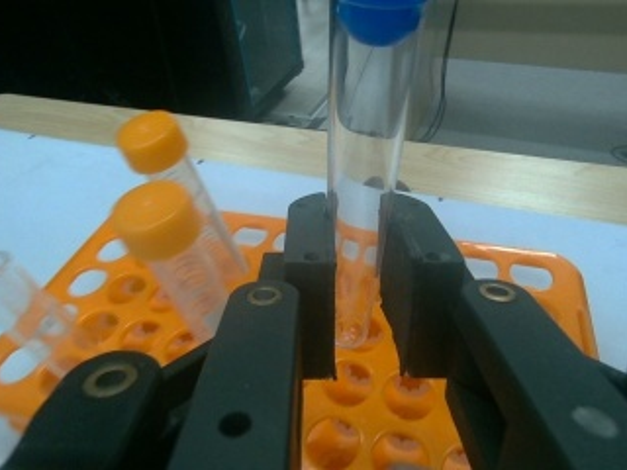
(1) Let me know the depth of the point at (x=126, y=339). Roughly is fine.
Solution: 18 cm.
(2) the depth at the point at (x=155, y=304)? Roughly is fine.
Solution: 19 cm.
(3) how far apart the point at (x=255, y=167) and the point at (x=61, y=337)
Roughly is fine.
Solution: 27 cm.
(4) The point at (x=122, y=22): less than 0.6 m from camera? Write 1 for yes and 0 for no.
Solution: 0
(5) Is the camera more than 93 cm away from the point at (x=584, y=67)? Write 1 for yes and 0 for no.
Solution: 1
